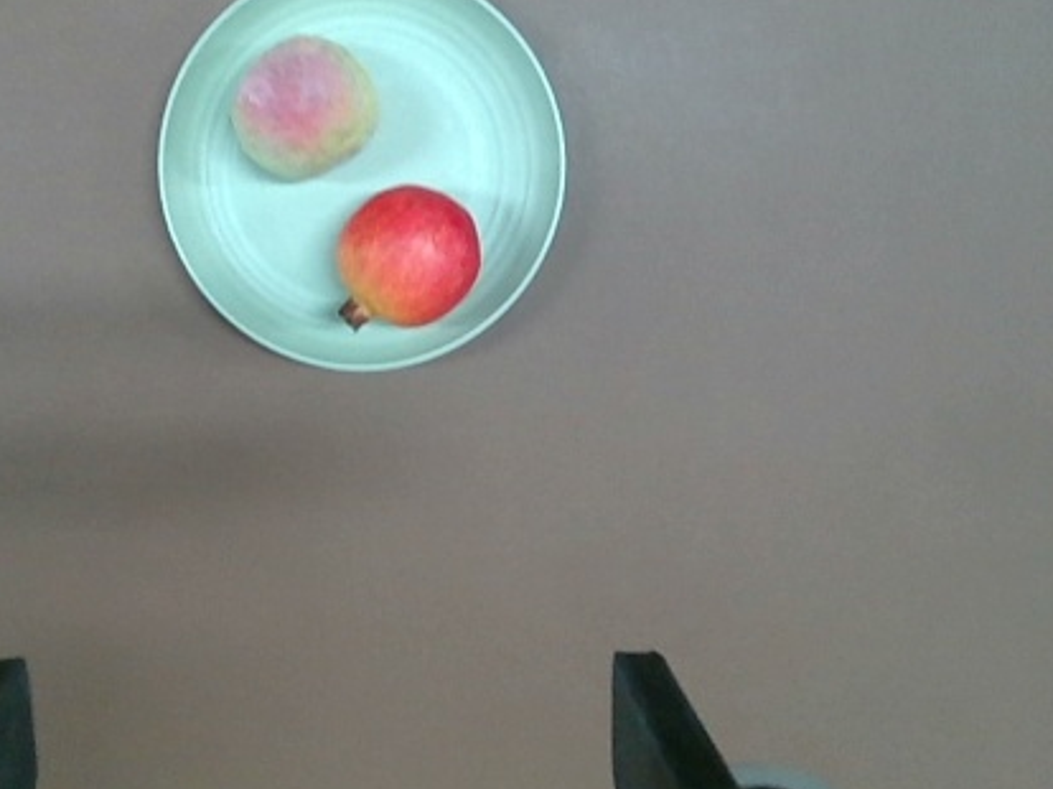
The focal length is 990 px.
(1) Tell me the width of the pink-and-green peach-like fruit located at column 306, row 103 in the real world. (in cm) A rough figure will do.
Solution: 7 cm
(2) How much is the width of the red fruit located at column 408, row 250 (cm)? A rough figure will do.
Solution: 7 cm
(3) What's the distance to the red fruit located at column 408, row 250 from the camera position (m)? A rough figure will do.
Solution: 0.50 m
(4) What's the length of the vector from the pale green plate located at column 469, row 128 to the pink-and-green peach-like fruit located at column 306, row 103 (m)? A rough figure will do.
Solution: 0.11 m
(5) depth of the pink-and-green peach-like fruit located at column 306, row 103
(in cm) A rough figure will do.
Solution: 50 cm
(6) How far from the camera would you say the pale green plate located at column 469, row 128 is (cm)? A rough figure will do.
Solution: 56 cm
